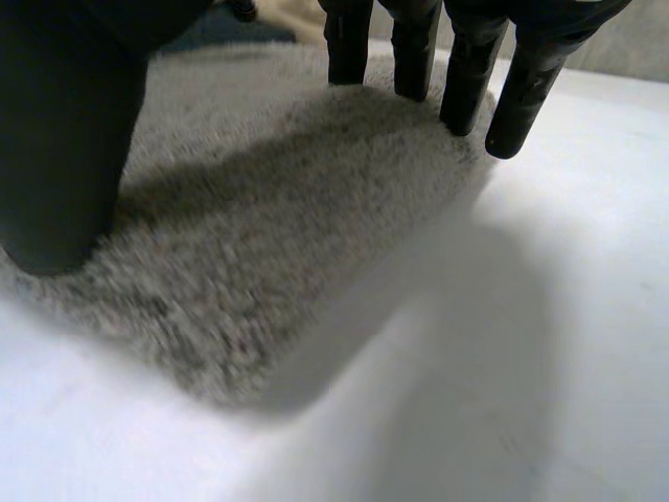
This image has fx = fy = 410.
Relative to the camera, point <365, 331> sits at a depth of 13.0 cm.
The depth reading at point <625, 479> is 9.3 cm.
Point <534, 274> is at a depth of 15.4 cm.
